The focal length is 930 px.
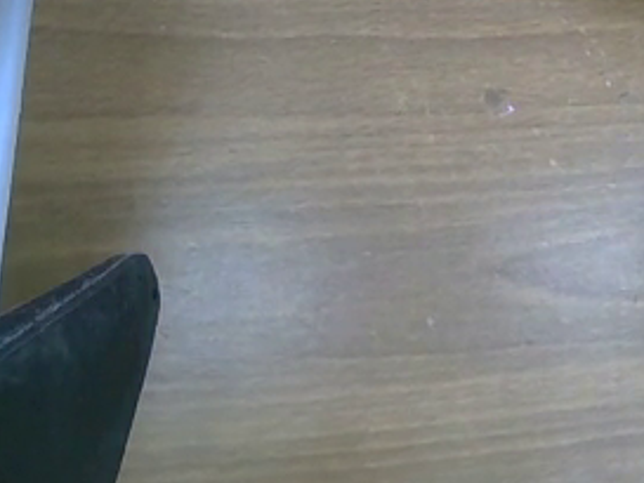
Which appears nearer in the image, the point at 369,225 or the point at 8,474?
the point at 8,474

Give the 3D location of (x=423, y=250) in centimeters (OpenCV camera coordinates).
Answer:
(3.3, 0.3, 29.2)

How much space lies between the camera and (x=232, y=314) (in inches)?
11.31

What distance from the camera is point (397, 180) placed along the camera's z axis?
0.296 metres

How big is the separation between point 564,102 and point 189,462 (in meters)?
0.164

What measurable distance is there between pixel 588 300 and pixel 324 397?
0.089 metres

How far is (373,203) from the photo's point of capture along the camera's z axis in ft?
0.965

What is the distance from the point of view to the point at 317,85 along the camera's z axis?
0.299m

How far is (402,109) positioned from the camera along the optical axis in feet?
0.981

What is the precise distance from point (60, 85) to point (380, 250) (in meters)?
0.112

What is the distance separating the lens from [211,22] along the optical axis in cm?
30.1

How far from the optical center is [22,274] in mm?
287

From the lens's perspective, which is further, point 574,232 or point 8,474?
point 574,232

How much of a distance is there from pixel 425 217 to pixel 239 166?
6.1 centimetres

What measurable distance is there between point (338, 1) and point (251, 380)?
125 mm

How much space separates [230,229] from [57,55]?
77 mm

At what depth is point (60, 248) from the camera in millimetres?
288

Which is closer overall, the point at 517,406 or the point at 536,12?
the point at 517,406

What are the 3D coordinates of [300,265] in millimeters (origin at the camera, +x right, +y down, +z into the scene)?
(-6, 7, 290)

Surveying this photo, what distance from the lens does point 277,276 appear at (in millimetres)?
290

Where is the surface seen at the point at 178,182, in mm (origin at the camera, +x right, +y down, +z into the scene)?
(-43, -19, 293)

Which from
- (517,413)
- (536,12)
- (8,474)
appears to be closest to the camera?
(8,474)

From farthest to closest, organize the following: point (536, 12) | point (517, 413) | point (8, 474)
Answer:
point (536, 12) > point (517, 413) > point (8, 474)
